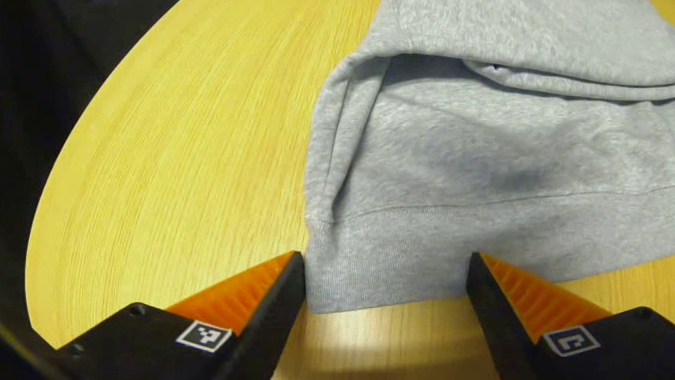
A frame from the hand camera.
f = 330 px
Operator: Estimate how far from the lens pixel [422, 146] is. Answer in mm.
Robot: ~171 millimetres.
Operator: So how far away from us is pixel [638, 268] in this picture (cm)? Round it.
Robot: ~12 centimetres.
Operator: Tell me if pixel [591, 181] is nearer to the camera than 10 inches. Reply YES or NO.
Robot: YES.
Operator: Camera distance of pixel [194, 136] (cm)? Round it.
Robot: ~20 centimetres.
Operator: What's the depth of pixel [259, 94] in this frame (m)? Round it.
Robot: ~0.21 metres.
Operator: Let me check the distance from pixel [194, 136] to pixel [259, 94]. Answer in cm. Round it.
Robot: ~6 centimetres.
